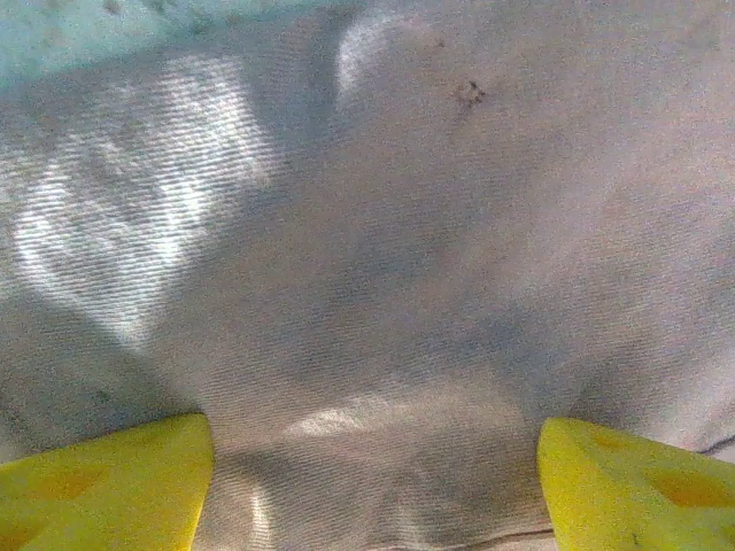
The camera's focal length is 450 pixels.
- Which one's nearer, the surface at (712, 338) or the surface at (239, 94)?
- The surface at (239, 94)
- Looking at this photo, what's the depth of the surface at (233, 522)? I need it in millimeters.
- 94 mm
- How far away does the surface at (532, 520) sit from the point where this was shot? I need it in millimeters.
- 101 mm
- From the camera, how far is the surface at (107, 411)? I need it in millimeters.
- 85 mm
